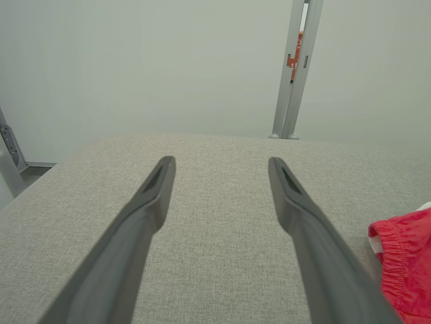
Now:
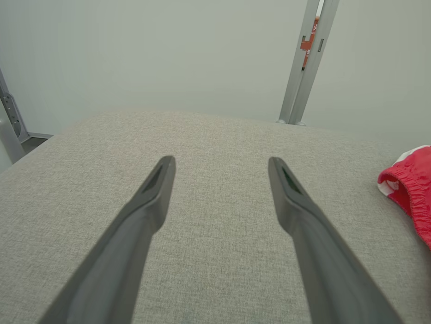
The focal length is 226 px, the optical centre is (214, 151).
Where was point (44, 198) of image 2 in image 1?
[50, 229]
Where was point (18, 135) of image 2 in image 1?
[16, 165]
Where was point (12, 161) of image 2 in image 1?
[13, 193]
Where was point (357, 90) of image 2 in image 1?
[344, 101]
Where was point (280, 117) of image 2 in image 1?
[273, 132]
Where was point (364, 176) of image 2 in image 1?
[355, 185]
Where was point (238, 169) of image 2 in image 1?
[235, 187]
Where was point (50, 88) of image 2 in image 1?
[48, 117]
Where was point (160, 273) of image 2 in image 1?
[168, 294]
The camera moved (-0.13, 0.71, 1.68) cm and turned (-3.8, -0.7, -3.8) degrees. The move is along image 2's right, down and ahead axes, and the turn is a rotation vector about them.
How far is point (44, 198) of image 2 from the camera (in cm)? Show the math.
Match in image 1: (50, 229)
Lens distortion: small
Without the rotation = (50, 229) rotated by (3.8, 0.7, 3.8) degrees = (53, 201)
Disparity in x = 53 - 44 = 9 px, too small to triangulate
Estimated depth ≈ 24.6 cm
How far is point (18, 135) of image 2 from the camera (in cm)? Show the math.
Match in image 1: (16, 165)
Lens distortion: too large to triangulate
Estimated depth ≈ 85.7 cm
